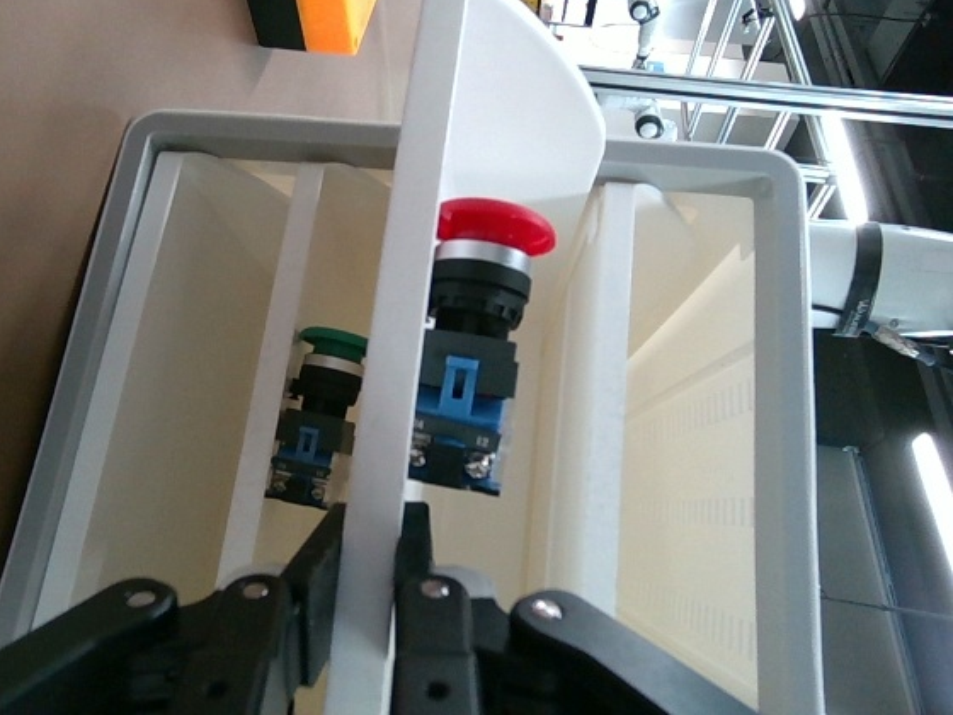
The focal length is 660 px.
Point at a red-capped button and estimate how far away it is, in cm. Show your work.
Position in the image: (482, 220)
Edges: (495, 242), (502, 202)
Span in pixels = sqrt((502 - 495)^2 + (242 - 202)^2) = 41 px
Actual span ≈ 1.1 cm
Depth = focal length * actual span / span in pixels = 660 * 1.1 / 41 = 17.7 cm
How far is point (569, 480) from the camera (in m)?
0.252
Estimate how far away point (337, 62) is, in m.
0.594
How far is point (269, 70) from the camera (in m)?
0.444
